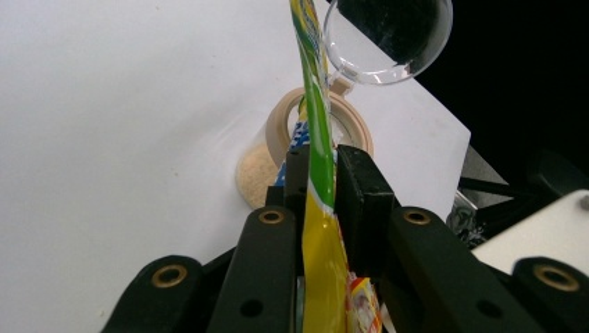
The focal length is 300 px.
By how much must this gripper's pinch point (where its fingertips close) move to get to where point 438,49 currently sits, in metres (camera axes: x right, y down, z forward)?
(0.084, -0.079, 0.084)

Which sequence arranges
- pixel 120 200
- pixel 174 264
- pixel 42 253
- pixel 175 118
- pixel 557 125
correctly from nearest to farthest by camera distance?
pixel 174 264, pixel 42 253, pixel 120 200, pixel 175 118, pixel 557 125

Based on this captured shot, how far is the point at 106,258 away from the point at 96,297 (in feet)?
0.080

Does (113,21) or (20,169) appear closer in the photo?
(20,169)

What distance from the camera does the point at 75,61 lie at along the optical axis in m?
0.246

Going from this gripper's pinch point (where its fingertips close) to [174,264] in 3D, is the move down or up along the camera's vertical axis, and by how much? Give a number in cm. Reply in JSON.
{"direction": "down", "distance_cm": 1.8}

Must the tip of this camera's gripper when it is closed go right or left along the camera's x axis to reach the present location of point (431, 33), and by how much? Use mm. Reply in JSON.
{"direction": "right", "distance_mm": 79}

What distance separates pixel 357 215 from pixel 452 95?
1.119m

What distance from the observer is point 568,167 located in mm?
399

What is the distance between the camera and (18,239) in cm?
18.9

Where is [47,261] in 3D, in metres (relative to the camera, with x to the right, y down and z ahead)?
(-0.157, 0.061, 0.190)

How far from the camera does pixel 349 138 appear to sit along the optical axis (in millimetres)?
235

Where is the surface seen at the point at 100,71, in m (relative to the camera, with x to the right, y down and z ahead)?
(-0.164, -0.080, 0.252)

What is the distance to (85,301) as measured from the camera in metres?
0.191

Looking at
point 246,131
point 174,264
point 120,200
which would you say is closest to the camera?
point 174,264

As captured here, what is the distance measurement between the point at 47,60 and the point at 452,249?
0.305m

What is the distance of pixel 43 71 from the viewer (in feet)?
0.764

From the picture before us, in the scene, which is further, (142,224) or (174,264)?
(142,224)

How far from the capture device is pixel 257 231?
2.73 inches

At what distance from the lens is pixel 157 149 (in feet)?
0.815

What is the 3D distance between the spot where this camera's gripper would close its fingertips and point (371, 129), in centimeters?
27.4

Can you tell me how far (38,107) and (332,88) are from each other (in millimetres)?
220

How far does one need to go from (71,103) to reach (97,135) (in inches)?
1.29

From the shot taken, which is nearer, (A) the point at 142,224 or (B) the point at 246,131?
(A) the point at 142,224

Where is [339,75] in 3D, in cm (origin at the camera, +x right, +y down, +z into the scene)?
(3.4, -6.8, 22.6)

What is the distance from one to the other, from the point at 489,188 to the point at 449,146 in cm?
104.2

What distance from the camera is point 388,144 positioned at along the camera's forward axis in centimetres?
37.0
